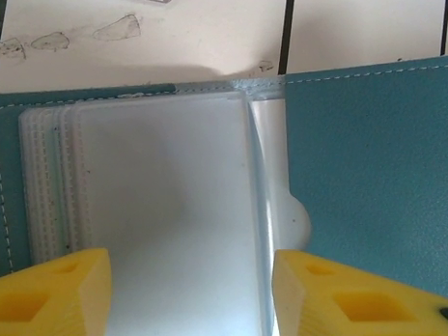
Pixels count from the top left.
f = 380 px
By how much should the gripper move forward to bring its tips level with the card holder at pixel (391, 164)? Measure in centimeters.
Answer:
The card holder at pixel (391, 164) is 2.8 cm ahead.
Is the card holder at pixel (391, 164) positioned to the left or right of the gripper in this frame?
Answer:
Right.
